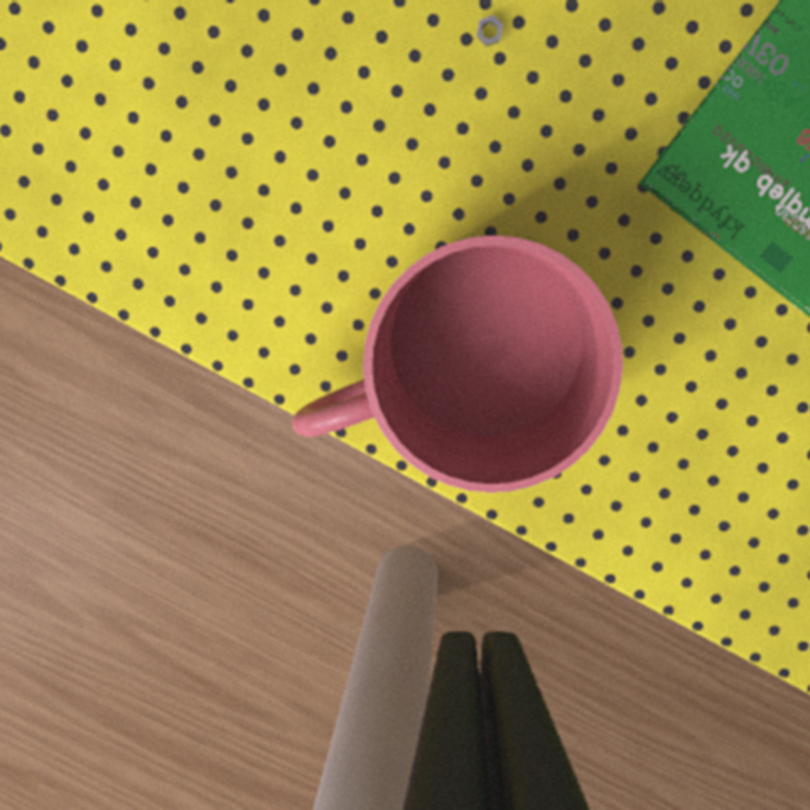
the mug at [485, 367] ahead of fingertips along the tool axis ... 22.5 centimeters.
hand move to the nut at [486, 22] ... 1.7 centimeters to the right, 9.0 centimeters up and 26.3 centimeters forward.
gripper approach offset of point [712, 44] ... 25.9 centimeters.
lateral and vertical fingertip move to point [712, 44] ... 10.9 centimeters to the right and 8.2 centimeters up.
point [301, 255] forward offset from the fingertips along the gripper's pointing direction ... 24.5 centimeters.
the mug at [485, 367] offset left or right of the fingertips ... 1.9 centimeters to the right.
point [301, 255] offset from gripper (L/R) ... 6.1 centimeters to the left.
